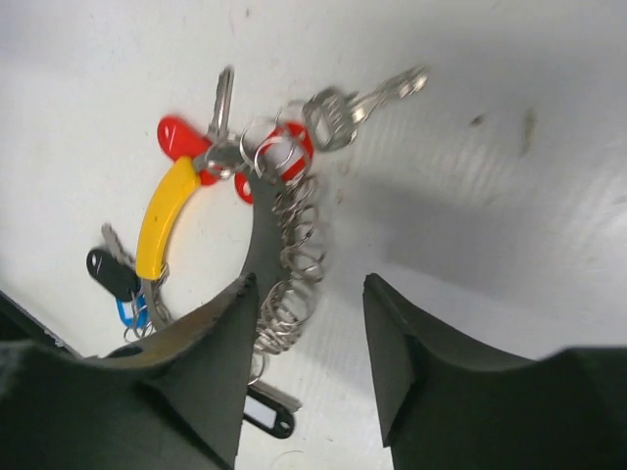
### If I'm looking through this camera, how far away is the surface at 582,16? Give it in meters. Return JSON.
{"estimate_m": 0.116}

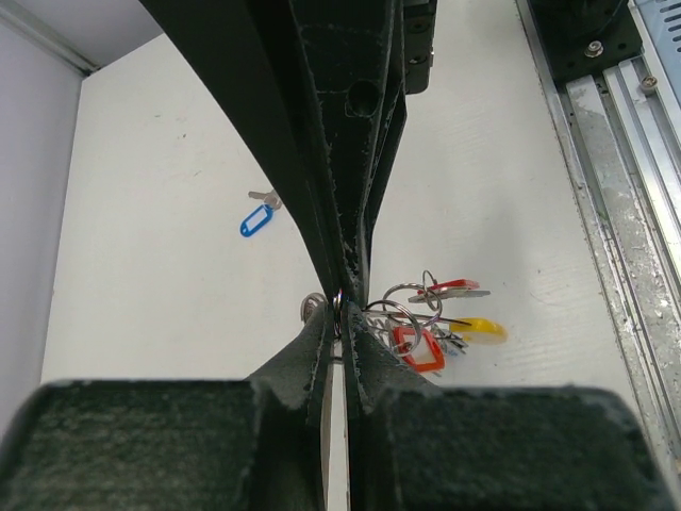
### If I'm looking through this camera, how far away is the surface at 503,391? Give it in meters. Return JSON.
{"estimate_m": 0.034}

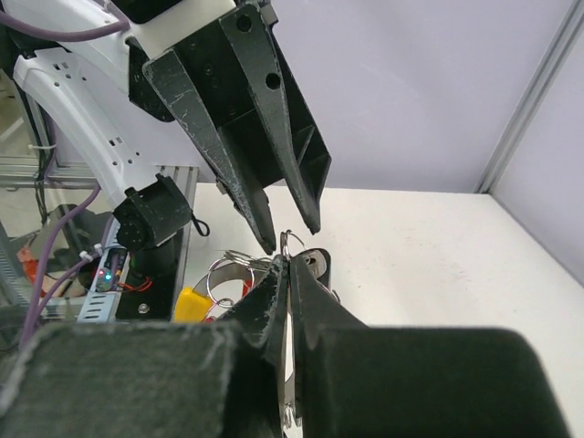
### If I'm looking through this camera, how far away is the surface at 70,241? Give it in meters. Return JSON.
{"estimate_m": 0.698}

